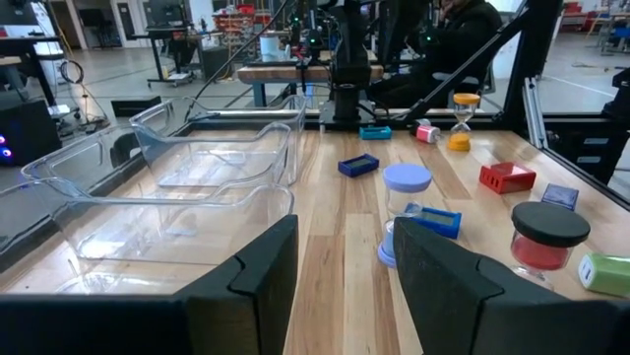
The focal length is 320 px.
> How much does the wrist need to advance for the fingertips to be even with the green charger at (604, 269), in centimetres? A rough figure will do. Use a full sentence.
For the fingertips to be even with the green charger at (604, 269), the arm must advance 13 cm.
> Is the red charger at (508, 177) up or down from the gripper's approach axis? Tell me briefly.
Shift down.
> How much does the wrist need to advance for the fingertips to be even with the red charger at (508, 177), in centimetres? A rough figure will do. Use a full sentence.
For the fingertips to be even with the red charger at (508, 177), the arm must advance 31 cm.
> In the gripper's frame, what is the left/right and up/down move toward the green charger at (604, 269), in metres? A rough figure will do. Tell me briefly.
You'd move 0.24 m to the right and 0.11 m down.
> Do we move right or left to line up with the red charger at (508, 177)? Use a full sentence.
In the photo, the red charger at (508, 177) is found to the right of the gripper.
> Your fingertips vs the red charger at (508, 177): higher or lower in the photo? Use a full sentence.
In the photo, the fingertips appear lower than the red charger at (508, 177).
